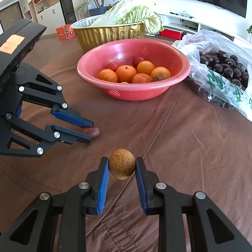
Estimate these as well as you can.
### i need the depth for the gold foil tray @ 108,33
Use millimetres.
263 millimetres

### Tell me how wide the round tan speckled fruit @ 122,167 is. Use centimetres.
2.3 centimetres

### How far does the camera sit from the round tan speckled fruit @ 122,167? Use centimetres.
10.6 centimetres

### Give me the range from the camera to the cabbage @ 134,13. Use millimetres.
222 millimetres

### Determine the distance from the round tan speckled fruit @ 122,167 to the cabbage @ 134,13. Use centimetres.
31.9 centimetres

